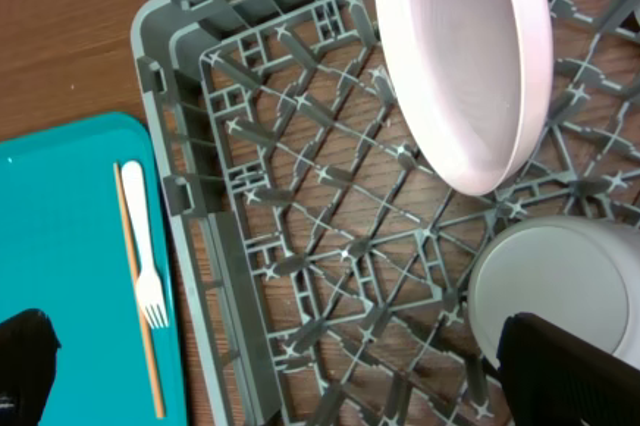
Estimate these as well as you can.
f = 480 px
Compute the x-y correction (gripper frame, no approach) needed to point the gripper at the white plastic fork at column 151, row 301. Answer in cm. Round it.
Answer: left 12, then down 23
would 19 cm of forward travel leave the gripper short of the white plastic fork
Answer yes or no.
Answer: Yes
